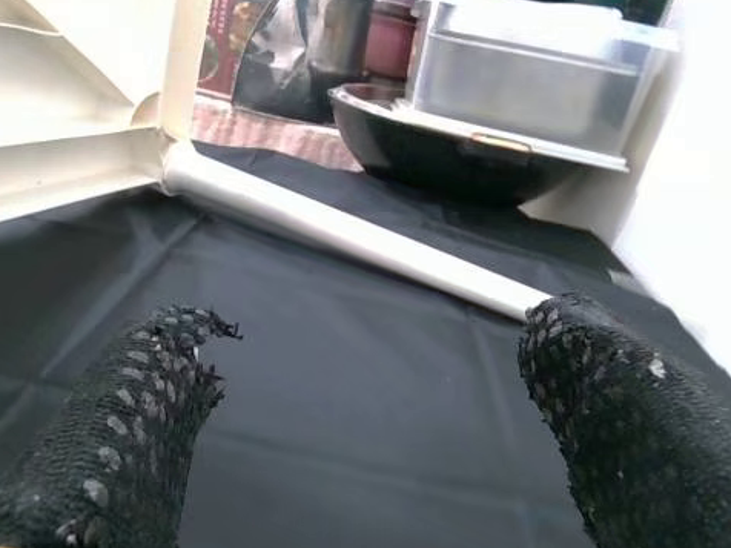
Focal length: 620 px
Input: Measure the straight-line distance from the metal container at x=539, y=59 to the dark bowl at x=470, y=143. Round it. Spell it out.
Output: Twelve centimetres
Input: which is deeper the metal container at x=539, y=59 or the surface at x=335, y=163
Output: The surface at x=335, y=163
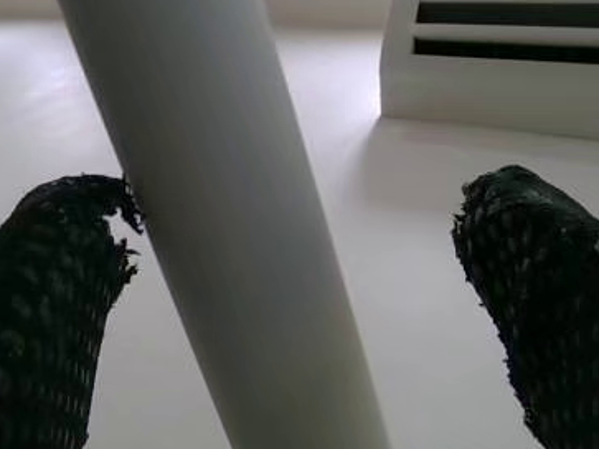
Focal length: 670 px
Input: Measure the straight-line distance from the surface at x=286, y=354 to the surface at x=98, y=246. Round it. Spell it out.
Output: Three centimetres
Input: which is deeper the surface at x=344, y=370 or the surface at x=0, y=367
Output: The surface at x=344, y=370
